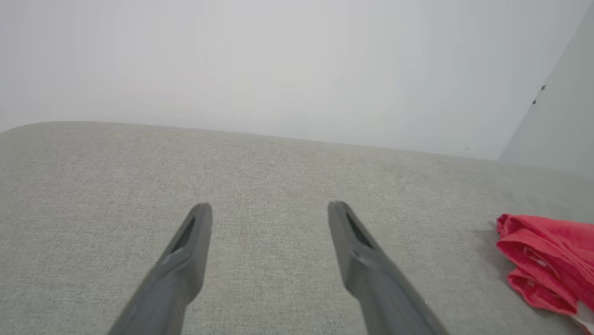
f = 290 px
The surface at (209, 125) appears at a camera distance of 60.3cm.
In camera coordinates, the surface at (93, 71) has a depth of 50.9cm.
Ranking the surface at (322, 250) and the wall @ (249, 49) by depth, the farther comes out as the wall @ (249, 49).
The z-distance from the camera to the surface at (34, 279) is 19.0cm.
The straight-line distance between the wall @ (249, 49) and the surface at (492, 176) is 45.7cm.
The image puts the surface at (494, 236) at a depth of 32.1cm.
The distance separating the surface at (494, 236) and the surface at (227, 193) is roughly 28.3cm.
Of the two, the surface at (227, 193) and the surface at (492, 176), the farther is the surface at (492, 176).
